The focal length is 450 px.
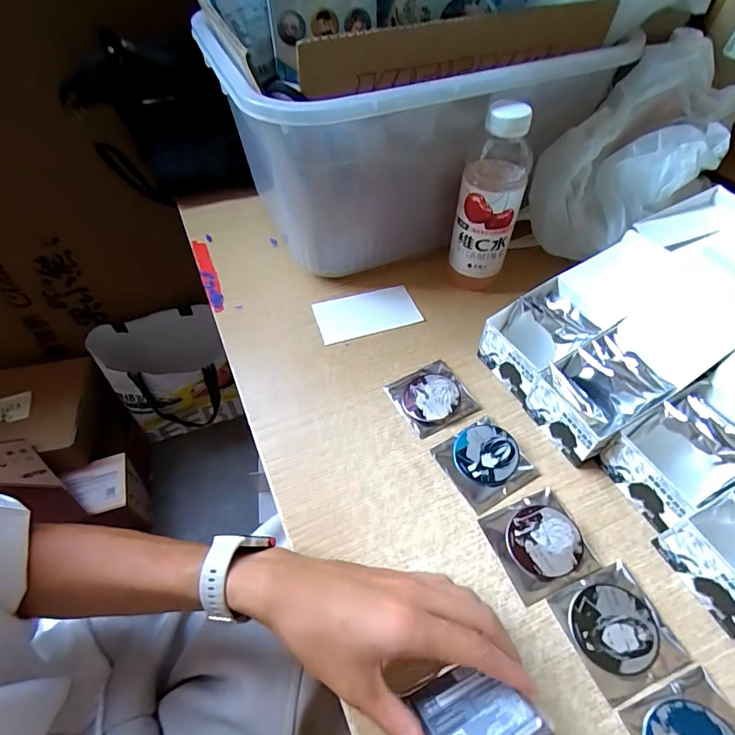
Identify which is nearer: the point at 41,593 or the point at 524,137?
the point at 41,593

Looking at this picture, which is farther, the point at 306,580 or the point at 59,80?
the point at 59,80

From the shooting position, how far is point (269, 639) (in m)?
0.390

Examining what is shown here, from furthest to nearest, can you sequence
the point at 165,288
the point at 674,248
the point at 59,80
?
the point at 165,288 → the point at 59,80 → the point at 674,248

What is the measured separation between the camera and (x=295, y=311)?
21.43 inches

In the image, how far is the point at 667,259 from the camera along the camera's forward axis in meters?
0.450

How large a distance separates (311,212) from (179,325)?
831mm

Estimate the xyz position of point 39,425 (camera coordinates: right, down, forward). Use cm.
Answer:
(-78.1, 13.8, 106.1)

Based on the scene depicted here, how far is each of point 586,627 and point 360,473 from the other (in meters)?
0.206

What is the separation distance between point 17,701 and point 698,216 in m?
0.694

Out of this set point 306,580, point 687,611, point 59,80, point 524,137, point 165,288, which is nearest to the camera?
point 306,580

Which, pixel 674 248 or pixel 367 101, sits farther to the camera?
pixel 674 248

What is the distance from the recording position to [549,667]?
310mm

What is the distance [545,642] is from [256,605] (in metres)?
0.207

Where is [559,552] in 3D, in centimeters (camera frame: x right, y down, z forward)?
(14.9, 14.4, 34.8)

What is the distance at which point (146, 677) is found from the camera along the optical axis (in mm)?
398

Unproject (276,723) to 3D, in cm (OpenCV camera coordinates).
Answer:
(-7.2, 28.2, 35.2)

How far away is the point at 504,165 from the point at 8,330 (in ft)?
4.359

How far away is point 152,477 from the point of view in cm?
124.0

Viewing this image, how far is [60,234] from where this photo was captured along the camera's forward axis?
1.071 meters

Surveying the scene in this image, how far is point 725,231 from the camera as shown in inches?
17.20

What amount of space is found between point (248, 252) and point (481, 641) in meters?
0.555

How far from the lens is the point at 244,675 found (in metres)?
0.372
